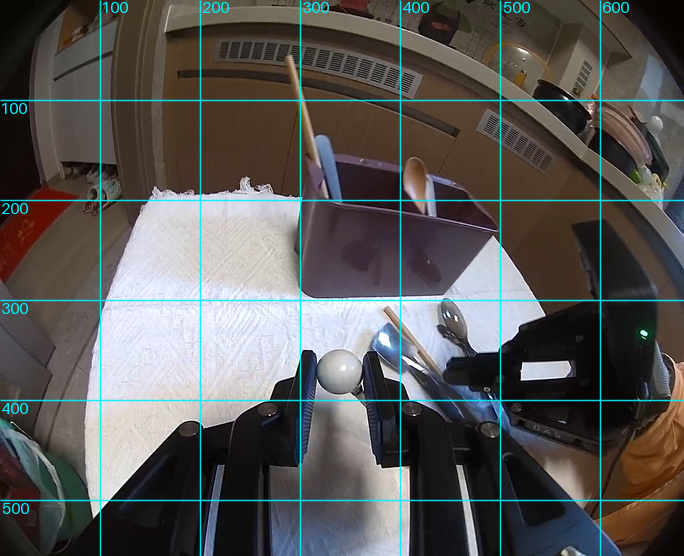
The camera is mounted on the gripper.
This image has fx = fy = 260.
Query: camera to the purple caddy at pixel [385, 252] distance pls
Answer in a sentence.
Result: It's about 21.7cm away.
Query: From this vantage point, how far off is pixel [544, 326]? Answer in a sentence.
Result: It's 15.7cm away.
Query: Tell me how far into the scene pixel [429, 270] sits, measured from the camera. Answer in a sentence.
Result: The depth is 25.3cm.
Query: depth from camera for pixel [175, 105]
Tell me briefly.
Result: 58.9cm from the camera.
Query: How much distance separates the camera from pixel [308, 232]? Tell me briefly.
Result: Approximately 20.6cm.
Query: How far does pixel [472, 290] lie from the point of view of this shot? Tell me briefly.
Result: 32.6cm, roughly.
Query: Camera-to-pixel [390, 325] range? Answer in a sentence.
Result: It's roughly 24.6cm from the lens.
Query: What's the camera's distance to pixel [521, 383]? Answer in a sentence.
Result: It's roughly 14.9cm from the lens.
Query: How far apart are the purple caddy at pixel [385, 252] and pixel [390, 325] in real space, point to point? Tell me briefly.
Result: Around 7.2cm, point to point.
